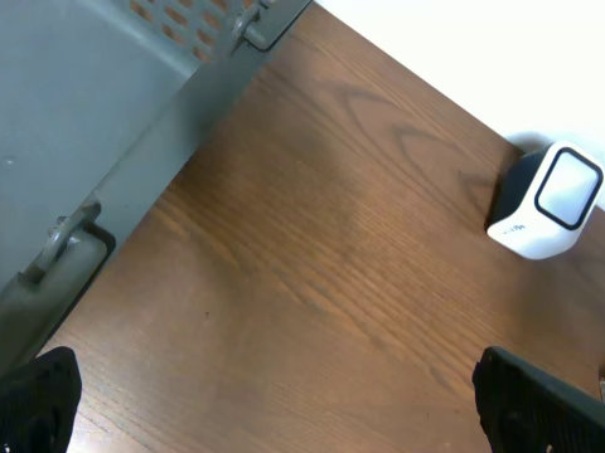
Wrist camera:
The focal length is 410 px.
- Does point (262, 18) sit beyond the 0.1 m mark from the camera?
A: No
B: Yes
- B
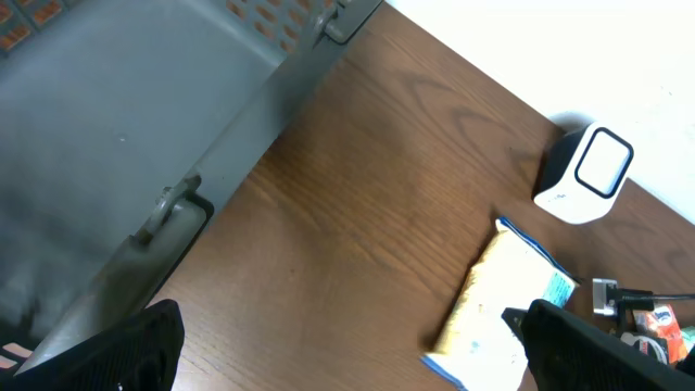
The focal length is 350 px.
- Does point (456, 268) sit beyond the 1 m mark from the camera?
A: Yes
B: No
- B
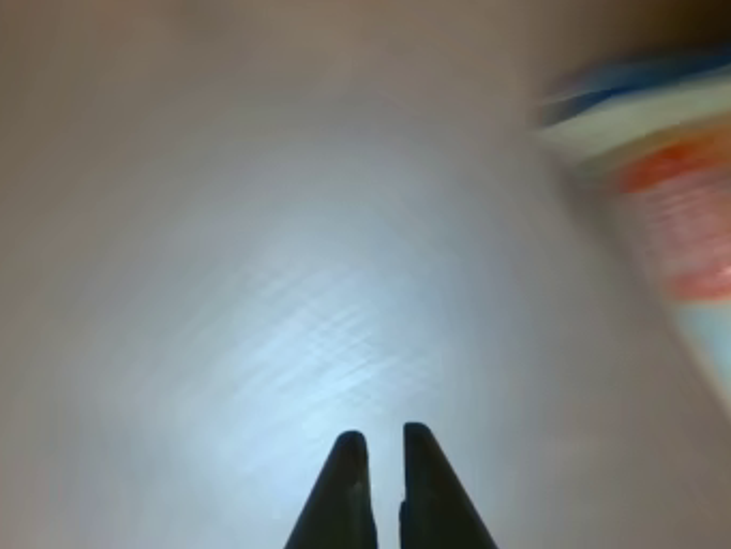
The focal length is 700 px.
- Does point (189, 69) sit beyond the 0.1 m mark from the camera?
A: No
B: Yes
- B
